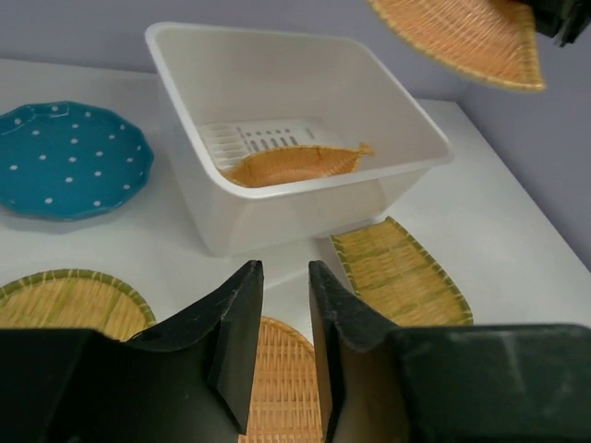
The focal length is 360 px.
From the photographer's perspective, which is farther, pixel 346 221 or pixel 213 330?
pixel 346 221

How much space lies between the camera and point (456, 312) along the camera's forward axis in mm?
505

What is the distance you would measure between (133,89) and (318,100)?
0.306m

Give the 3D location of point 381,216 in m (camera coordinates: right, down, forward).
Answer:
(0.139, -0.017, 0.600)

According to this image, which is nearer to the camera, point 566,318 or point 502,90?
point 566,318

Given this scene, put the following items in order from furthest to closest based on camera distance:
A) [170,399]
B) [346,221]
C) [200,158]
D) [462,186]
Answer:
[462,186]
[346,221]
[200,158]
[170,399]

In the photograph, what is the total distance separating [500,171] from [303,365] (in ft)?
2.256

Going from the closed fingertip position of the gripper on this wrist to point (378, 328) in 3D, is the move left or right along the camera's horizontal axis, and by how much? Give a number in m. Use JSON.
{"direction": "right", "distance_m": 0.023}

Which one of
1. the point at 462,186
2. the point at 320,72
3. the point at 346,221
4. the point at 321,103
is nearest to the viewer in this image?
the point at 346,221

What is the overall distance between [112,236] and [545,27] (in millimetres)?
514

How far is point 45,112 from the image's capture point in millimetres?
482

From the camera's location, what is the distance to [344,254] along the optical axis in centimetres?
49.7

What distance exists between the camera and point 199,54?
47.3 cm

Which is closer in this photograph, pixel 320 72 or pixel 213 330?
pixel 213 330

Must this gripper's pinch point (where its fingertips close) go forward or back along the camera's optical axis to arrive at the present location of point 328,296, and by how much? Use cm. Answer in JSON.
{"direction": "back", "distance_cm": 4.9}

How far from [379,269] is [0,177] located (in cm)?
48.6

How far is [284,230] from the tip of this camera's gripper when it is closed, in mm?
291

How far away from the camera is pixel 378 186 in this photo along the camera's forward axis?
44.1 cm

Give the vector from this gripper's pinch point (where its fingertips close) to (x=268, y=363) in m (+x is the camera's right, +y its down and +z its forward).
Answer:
(-0.026, 0.132, 0.241)

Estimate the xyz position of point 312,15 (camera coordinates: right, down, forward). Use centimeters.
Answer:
(2.6, -37.9, 64.2)

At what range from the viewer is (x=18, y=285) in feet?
1.134

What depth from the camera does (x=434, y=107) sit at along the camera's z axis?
89.6 centimetres

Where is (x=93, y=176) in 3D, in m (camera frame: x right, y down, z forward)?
(-0.261, -0.064, 0.457)

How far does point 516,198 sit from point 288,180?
0.548 m

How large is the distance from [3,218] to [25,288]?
0.341 feet

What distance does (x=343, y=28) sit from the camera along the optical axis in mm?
683

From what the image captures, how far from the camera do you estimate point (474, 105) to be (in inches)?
36.73
